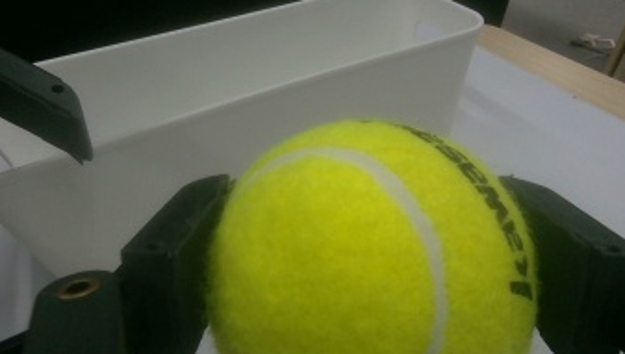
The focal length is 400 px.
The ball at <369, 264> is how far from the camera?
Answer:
58 millimeters
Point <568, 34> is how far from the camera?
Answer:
1959 millimeters
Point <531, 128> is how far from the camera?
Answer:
312 millimeters
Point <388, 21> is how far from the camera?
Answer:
305 millimeters
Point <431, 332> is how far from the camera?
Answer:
57 millimeters
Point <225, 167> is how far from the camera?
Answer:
204 millimeters
